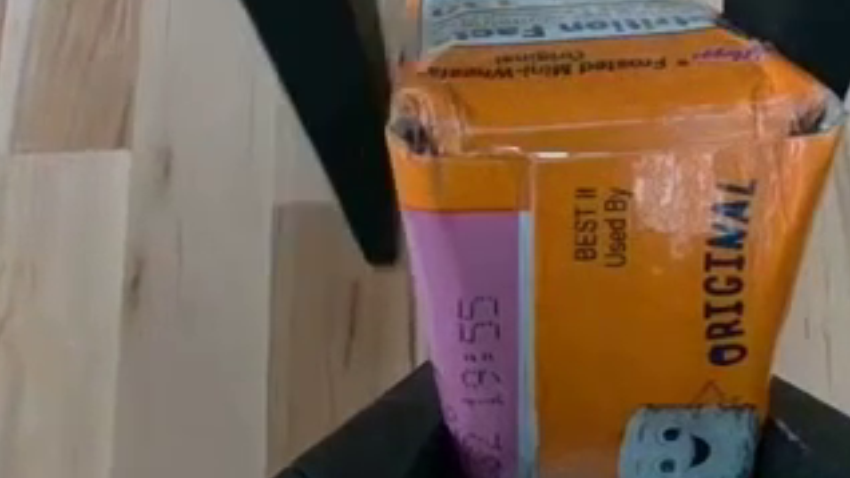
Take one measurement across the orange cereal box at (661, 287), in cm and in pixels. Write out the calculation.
Physical size ~ 3.5 cm
Edge pixels: (424, 311), (794, 275)
Size in the image = sqrt((794 - 424)**2 + (311 - 275)**2) = 372 px
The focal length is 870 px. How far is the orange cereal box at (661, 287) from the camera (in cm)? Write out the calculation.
Distance = focal length * physical size / size in the image = 870 * 3.5 / 372 = 8.2 cm
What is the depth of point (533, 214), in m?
0.078
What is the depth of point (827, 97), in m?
0.080
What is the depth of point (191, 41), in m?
0.278
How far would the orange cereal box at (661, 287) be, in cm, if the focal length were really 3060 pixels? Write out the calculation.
Distance = focal length * physical size / size in the image = 3060 * 3.5 / 372 = 28.8 cm
